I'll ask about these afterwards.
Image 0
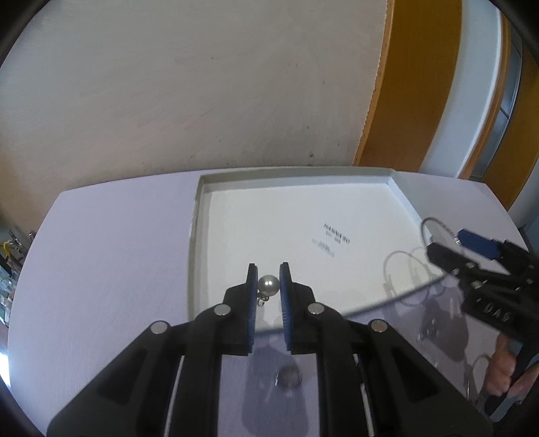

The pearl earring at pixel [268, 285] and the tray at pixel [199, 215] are 14 cm apart.
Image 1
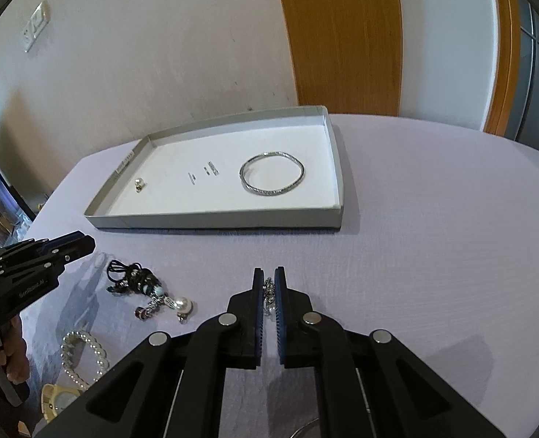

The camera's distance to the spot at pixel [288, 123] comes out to 30 cm.
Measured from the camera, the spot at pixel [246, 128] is 31 cm away.
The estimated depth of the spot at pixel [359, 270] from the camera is 15 cm.
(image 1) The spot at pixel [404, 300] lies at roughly 13 cm from the camera.
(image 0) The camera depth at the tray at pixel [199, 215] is 23 cm.
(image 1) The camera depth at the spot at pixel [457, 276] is 13 cm.
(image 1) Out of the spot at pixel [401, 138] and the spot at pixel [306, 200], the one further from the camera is the spot at pixel [401, 138].
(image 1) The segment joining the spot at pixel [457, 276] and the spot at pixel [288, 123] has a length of 28 cm.
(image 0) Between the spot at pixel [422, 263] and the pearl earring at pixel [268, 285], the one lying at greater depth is the spot at pixel [422, 263].
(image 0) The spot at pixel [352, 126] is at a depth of 29 cm.
